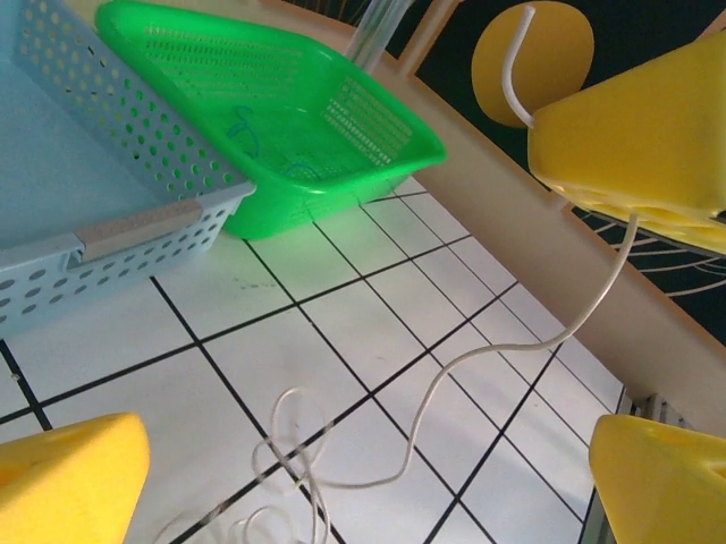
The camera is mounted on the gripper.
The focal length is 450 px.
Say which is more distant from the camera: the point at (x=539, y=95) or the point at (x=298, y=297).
point at (x=539, y=95)
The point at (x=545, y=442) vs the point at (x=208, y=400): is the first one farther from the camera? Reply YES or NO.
YES
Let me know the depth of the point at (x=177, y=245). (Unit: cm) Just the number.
32.3
